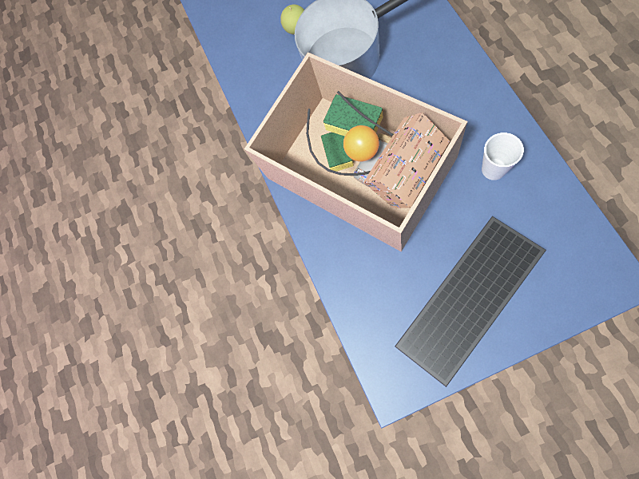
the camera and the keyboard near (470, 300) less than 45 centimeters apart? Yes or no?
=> No
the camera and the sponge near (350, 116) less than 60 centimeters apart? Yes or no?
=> No
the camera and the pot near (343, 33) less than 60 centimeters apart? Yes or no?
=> No
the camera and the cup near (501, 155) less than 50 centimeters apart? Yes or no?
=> No
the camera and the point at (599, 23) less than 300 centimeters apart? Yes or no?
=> Yes
